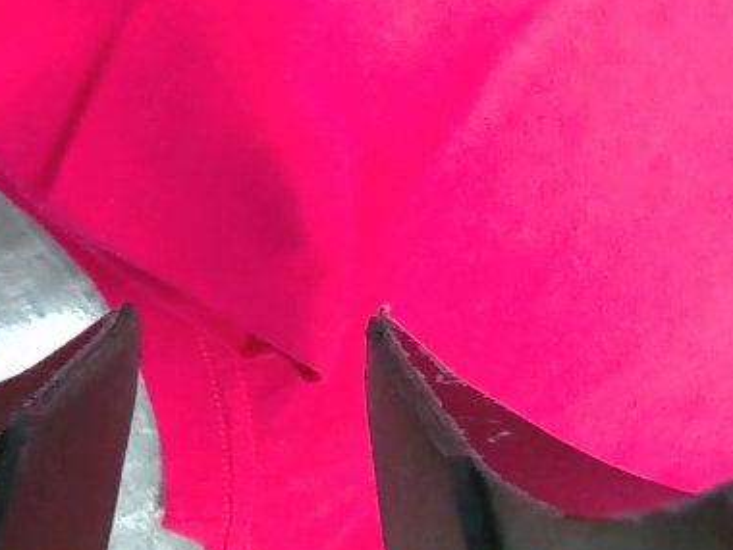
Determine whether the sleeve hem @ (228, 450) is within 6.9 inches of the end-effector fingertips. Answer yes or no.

Yes.

